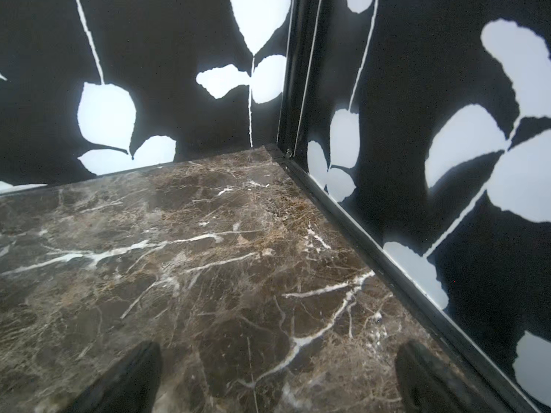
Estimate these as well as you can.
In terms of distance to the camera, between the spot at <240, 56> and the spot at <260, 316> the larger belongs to the spot at <240, 56>.
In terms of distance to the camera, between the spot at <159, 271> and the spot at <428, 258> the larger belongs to the spot at <428, 258>.
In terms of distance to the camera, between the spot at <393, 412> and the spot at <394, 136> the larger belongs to the spot at <394, 136>.
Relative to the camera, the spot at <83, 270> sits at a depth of 25 cm.
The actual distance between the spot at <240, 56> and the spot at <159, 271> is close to 32 cm.
